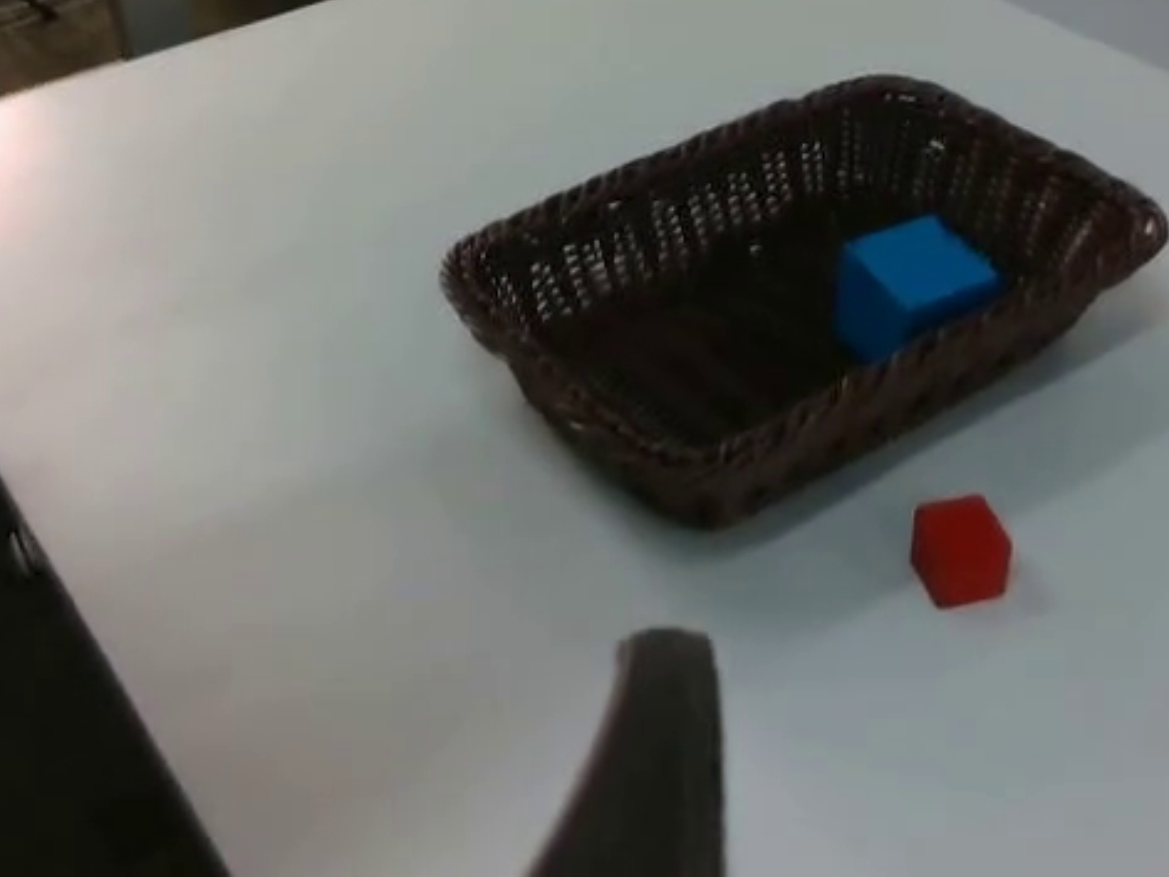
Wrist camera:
> Is the arm less likely to bump nearby things while moving the basket located at (652, 301) than while moving the red block located at (962, 553)?
No
> Set down on a tray, which would leave more free space on it, the basket located at (652, 301) or the red block located at (962, 553)?
The red block
> In a NumPy image array indexed as img[row, col] with row 0 at the top, is the row index of the small blue cube located at (912, 276) smaller than that of the red block located at (962, 553)?
Yes
> Compared with the right side of the image, does the left side show more or less of the small blue cube located at (912, 276)?
Less
